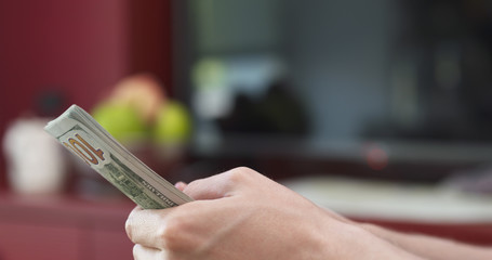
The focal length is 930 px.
In the real scene, the spot at 134,222 and the banknote near 114,160 are separated by 2.2 inches, point to point.
The banknote near 114,160 is at a depth of 25.9 inches.
A string stretched from the spot at 61,132 to the spot at 176,199 would measure 3.9 inches.
The spot at 243,191 is at a depth of 27.4 inches.
From the lens, the spot at 134,222 is about 27.1 inches away.
